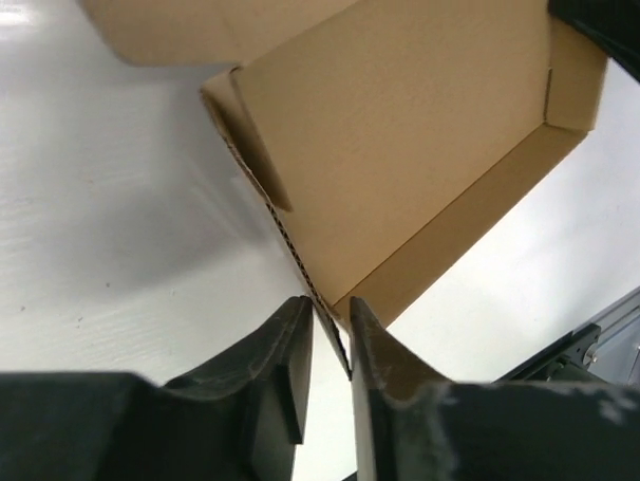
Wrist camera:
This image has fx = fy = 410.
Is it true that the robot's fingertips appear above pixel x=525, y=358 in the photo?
Yes.

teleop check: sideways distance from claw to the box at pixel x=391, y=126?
1 inch to the right.

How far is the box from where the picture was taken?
~8 inches.

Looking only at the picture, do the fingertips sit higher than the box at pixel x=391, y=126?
No.

